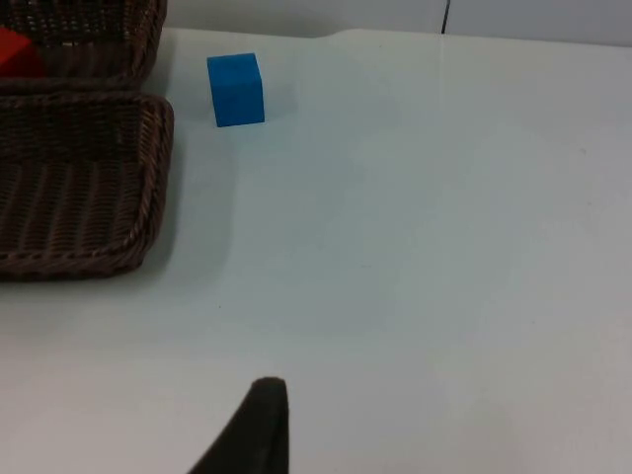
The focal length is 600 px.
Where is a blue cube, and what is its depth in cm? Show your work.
Pixel: (235, 91)
Edges: (232, 55), (240, 125)
Size in pixels = √((240 - 232)² + (125 - 55)²) = 70 px
Actual size ≈ 6.8 cm
Distance from the camera = focal length × actual size / size in pixels = 600 × 6.8 / 70 = 58.3 cm
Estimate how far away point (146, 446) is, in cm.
39.5
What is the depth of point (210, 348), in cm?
44.3
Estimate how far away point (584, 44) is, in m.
0.719
